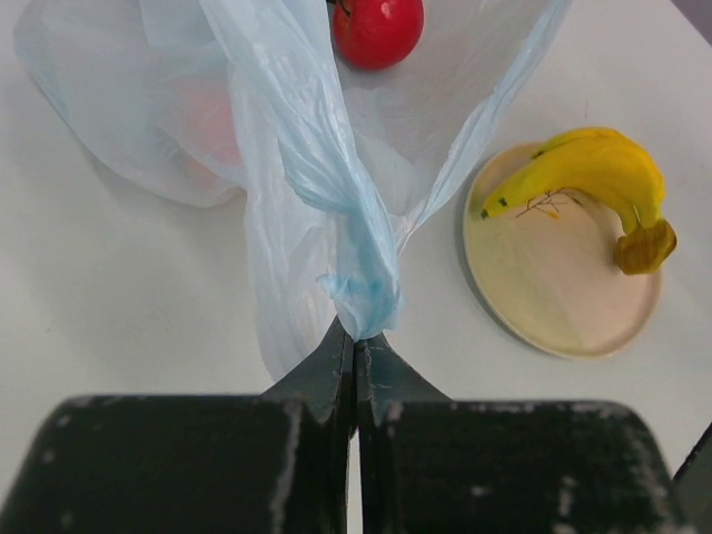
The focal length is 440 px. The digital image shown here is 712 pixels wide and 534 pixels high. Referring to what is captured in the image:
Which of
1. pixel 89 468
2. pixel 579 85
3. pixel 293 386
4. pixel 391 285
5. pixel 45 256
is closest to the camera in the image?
pixel 89 468

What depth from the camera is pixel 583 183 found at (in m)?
0.391

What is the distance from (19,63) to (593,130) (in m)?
0.453

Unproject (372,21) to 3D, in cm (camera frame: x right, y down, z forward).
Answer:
(1.0, -19.9, 35.2)

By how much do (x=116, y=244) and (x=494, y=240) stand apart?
0.992 feet

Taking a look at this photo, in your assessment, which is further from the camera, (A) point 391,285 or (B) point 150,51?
(B) point 150,51

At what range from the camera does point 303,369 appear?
9.6 centimetres

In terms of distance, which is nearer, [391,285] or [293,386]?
[293,386]

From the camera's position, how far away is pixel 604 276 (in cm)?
40.3

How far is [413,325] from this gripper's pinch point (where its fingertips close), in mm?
206

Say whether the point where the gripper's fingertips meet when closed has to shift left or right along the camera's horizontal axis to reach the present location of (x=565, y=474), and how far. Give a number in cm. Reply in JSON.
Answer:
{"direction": "right", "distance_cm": 1.7}

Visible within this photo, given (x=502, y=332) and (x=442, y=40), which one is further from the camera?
(x=442, y=40)

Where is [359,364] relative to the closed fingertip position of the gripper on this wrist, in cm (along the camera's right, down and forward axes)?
(0.2, 0.4, -5.0)

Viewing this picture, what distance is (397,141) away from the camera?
0.392 m

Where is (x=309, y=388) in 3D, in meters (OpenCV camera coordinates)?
(-0.010, 0.024, 0.084)

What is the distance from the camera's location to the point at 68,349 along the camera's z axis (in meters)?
0.284

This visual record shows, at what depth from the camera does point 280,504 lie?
1.26 inches

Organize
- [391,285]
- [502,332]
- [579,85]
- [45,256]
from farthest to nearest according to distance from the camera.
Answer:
[579,85], [502,332], [45,256], [391,285]

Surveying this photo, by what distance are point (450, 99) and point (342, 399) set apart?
400 millimetres

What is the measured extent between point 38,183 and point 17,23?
0.431ft

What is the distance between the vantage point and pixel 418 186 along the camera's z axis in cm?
38.5

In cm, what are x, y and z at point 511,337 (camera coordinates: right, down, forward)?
(12.8, 5.9, 36.7)

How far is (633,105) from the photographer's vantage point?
491 mm

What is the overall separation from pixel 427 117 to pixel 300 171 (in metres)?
0.316

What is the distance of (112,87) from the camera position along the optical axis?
1.054ft

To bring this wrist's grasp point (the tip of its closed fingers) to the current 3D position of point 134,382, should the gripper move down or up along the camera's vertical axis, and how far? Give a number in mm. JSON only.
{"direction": "down", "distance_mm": 59}

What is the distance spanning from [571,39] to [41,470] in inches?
23.69
